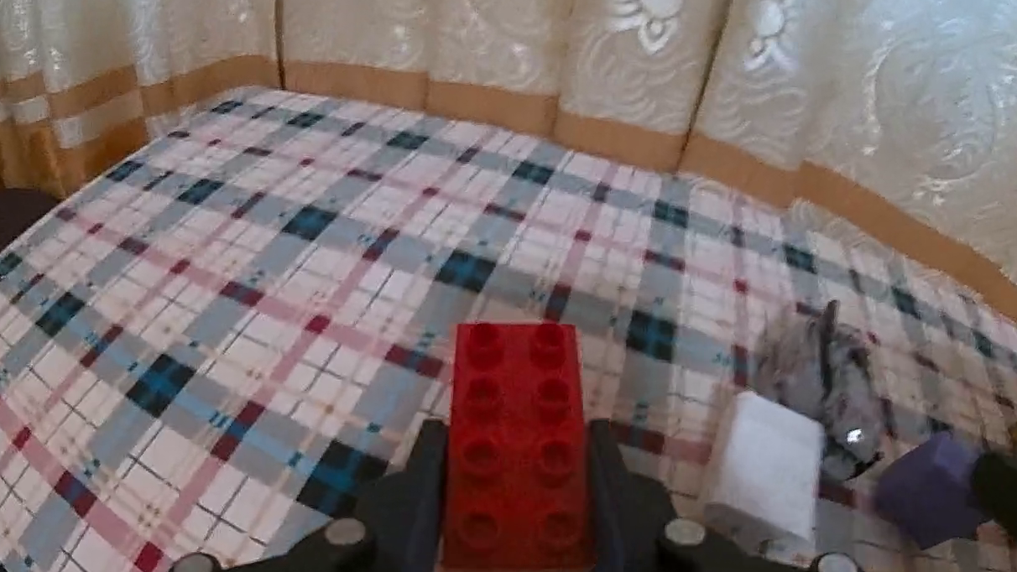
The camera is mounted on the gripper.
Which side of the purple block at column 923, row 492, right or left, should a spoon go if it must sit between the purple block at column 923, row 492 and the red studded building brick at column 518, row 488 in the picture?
Left.
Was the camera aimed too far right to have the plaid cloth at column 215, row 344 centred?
Yes.
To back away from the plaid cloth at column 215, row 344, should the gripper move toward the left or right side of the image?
Right.
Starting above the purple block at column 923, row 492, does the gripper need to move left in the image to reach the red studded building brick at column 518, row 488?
Yes.
